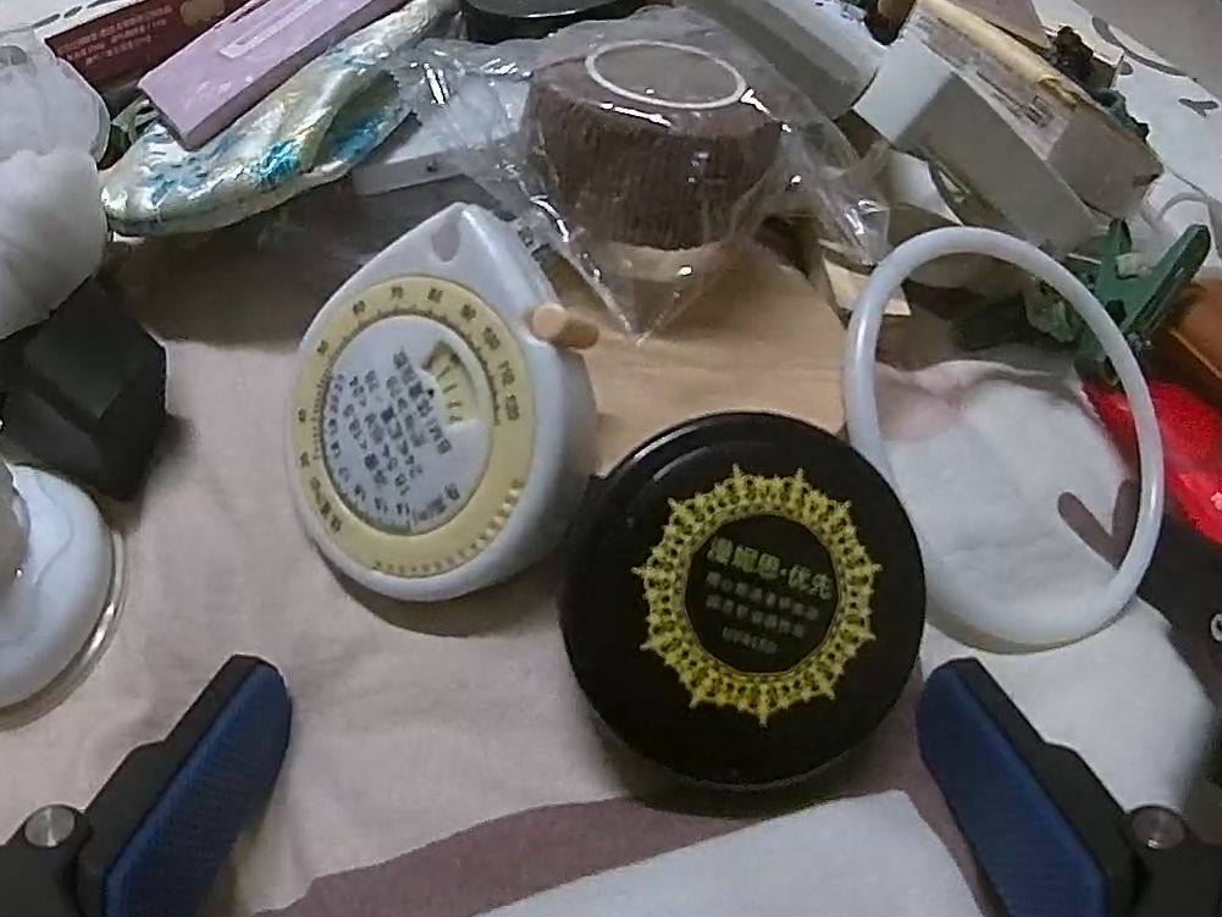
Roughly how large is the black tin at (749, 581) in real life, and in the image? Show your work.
True size ~ 4.7 cm
Edges: (689, 780), (799, 421)
Size in pixels = sqrt((799 - 689)**2 + (780 - 421)**2) = 375 px
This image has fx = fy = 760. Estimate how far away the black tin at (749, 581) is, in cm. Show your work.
Distance = focal length * true size / size in pixels = 760 * 4.7 / 375 = 9.5 cm
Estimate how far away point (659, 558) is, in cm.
8.9
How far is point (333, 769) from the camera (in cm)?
9.1
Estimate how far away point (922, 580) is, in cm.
9.1
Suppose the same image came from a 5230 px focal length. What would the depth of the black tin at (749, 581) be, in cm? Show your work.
Distance = focal length * true size / size in pixels = 5230 * 4.7 / 375 = 65.5 cm
